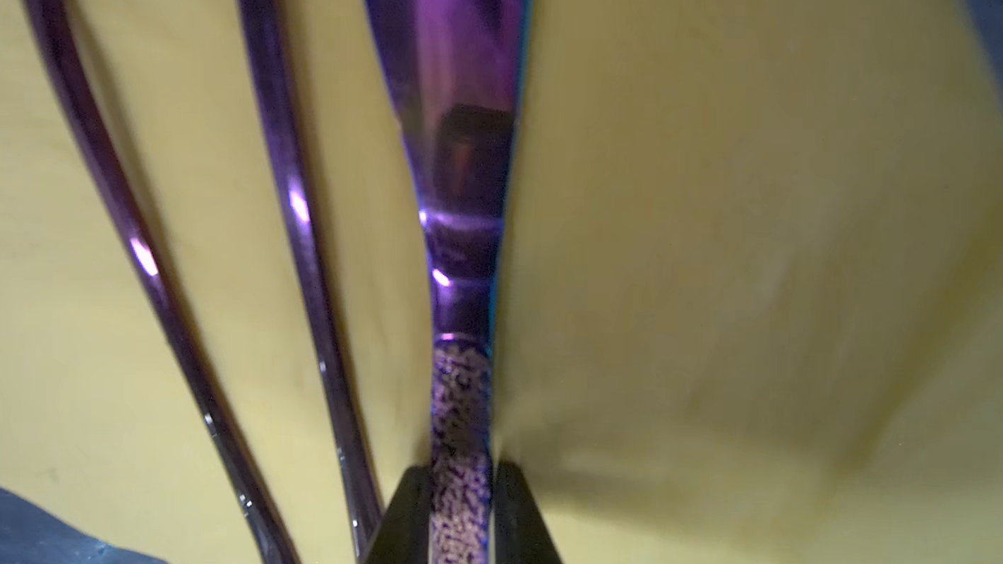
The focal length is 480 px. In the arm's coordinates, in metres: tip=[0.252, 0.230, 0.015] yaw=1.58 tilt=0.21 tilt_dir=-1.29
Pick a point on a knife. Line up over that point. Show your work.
Knife: pixel (453, 33)
Where the gripper would land: (455, 492)
Gap right in the image: about 0.000 m
Gap up in the image: about 0.081 m
Image right, in the arm's axes = (cos(yaw), sin(yaw)) = (cos(1.58), sin(1.58)) = (-0.009, 1.000)
Image up, in the arm's axes = (-sin(yaw), cos(yaw)) = (-1.000, -0.009)
Move = gap right * image right + gap up * image up = 0.000 * (-0.009, 1.000) + 0.081 * (-1.000, -0.009) = (-0.081, -0.001) m
New position = tip + move = (0.252, 0.230) + (-0.081, -0.001) = (0.171, 0.229) m
Distance to move = sqrt((-0.081)^2 + (-0.001)^2) = 0.081 m
Lined up already (within 0.02 m)? 0.081 >= 0.02, so no
